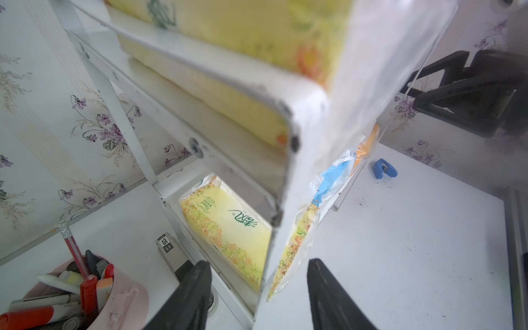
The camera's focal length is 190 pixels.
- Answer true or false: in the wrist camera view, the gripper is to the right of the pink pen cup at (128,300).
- true
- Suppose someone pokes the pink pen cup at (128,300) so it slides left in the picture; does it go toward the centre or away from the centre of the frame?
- away from the centre
